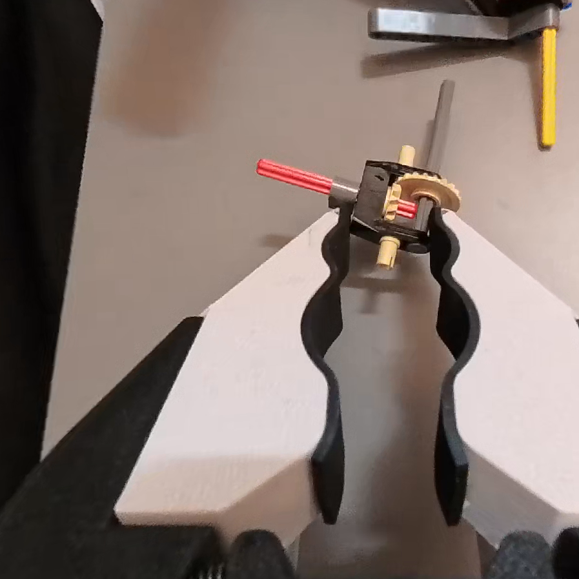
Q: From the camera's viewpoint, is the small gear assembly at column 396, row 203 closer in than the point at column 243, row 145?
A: Yes
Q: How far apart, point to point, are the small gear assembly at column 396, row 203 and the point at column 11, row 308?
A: About 15.2 cm
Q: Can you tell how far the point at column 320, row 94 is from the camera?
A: About 19.9 cm
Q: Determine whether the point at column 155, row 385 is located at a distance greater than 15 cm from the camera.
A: No
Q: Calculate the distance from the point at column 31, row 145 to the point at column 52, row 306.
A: About 6.9 cm
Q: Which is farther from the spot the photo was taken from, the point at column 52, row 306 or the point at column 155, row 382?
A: The point at column 52, row 306
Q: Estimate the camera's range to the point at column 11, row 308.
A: About 21.7 cm
